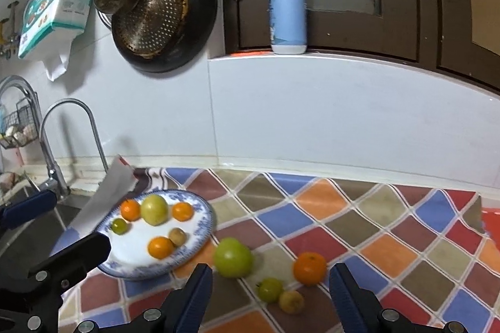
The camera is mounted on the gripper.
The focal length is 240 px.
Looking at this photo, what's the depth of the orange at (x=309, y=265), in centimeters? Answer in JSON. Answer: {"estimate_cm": 26.9}
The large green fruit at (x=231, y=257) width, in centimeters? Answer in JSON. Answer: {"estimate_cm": 4.8}
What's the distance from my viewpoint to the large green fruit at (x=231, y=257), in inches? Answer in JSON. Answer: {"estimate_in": 10.8}
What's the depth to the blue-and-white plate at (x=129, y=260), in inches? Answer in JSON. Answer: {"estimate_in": 12.0}
